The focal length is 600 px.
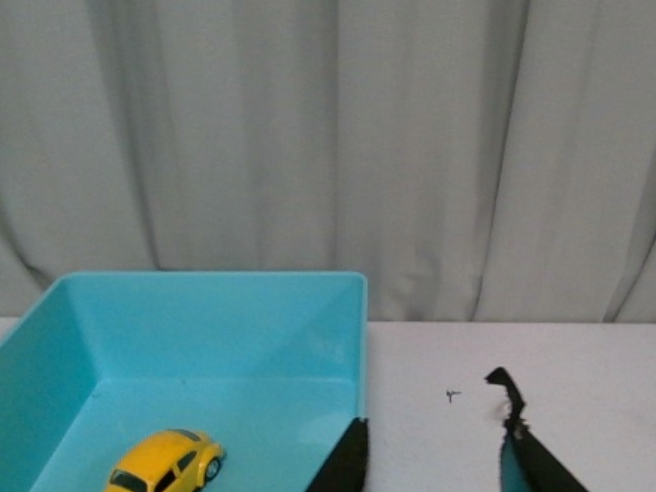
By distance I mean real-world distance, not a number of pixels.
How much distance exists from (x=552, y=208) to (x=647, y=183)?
0.269 ft

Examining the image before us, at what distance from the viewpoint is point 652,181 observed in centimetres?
48.6

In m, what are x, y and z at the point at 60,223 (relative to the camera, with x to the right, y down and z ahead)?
(-0.235, -0.019, 0.544)

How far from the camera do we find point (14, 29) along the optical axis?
453mm

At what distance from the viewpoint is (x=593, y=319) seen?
0.57 metres

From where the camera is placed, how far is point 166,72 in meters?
0.46

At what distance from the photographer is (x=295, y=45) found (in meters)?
0.45

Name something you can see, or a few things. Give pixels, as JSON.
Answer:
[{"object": "turquoise bin", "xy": [214, 304]}]

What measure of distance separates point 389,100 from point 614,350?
315 millimetres

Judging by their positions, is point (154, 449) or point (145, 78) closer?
point (154, 449)

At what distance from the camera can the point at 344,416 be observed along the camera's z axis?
0.47m

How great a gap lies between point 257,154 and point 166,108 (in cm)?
7.7

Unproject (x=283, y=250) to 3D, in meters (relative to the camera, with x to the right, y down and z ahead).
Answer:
(-0.040, 0.005, 0.543)

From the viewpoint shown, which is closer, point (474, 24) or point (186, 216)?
point (474, 24)

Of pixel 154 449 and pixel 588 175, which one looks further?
pixel 588 175

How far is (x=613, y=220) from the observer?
1.634 feet

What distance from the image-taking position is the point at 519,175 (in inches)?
18.88

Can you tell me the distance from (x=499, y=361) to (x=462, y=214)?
140mm
